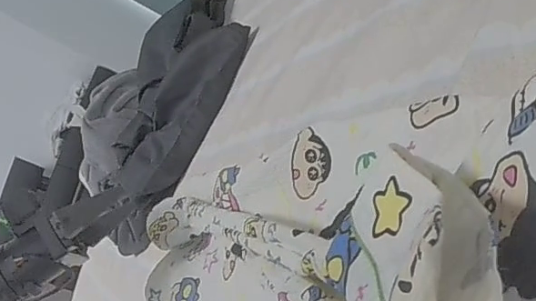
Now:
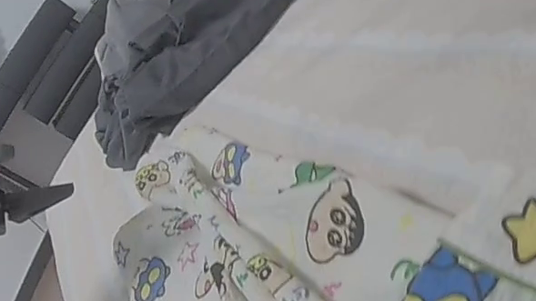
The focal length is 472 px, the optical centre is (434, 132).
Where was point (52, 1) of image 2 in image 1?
[19, 163]
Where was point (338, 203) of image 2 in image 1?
[308, 145]
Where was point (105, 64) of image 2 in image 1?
[91, 183]
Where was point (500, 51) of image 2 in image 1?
[392, 12]
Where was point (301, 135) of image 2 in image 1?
[274, 136]
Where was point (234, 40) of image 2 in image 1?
[202, 106]
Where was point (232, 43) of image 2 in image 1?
[202, 108]
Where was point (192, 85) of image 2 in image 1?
[177, 153]
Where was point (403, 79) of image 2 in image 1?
[335, 61]
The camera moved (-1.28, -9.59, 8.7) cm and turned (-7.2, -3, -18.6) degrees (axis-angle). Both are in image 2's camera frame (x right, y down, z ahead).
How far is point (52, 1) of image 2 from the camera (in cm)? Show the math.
Match in image 1: (19, 163)
Lens distortion: too large to triangulate
Depth by eye: about 191.2 cm
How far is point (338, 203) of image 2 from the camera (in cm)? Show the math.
Match in image 1: (308, 145)
Lens distortion: small
With the camera's turn undone = (308, 145) rotated by (7.2, 3, 18.6) degrees = (345, 50)
Parallax in y = 50 - 203 = -153 px
Pixels from centre = 50 - 132 = -82 px
Depth = (focal length * move down - pixels from centre * move ahead) / parallax = (472 * (-9.59) - (-82) * 8.7) / (-153) = (-4526.48 - (-713.4)) / (-153) = -3813.08 / (-153) = 24.9 cm
